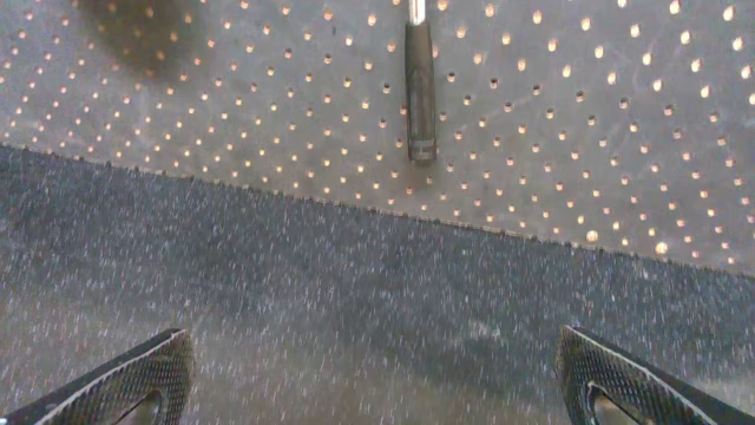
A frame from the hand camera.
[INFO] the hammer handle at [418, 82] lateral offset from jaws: Right: 0.022 metres
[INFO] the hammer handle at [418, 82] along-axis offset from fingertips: 0.169 metres
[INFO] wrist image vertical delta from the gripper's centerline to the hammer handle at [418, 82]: Up: 0.035 metres
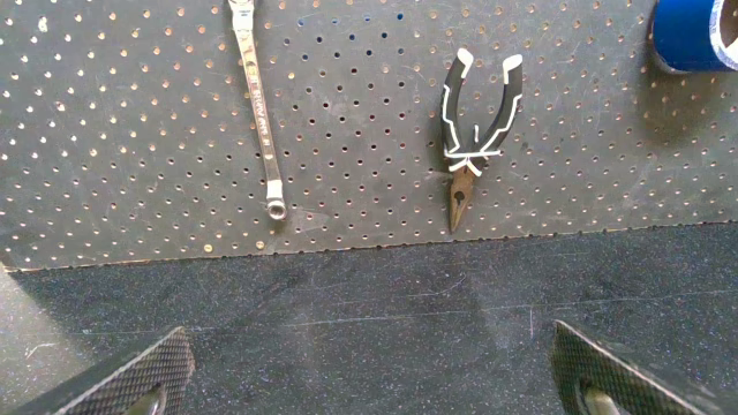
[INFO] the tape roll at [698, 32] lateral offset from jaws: Right: 0.231 metres
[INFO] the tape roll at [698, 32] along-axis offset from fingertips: 0.246 metres
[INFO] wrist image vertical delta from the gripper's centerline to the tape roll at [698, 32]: Up: 0.068 metres
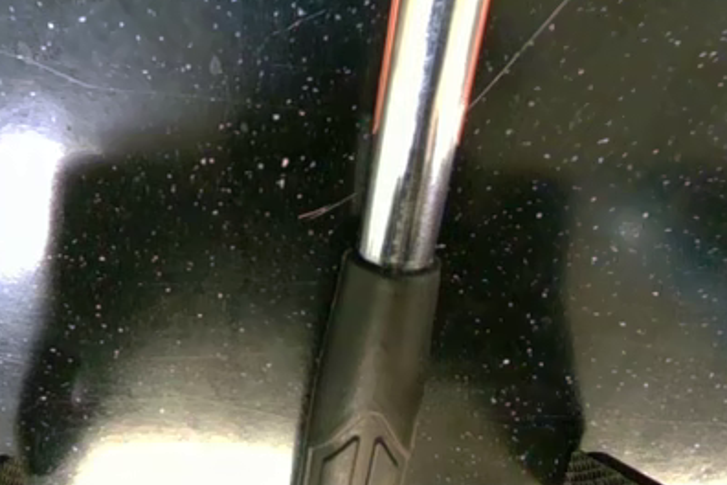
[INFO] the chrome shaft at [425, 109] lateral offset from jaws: Right: 0.015 metres
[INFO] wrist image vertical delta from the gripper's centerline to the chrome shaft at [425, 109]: Up: 0.059 metres
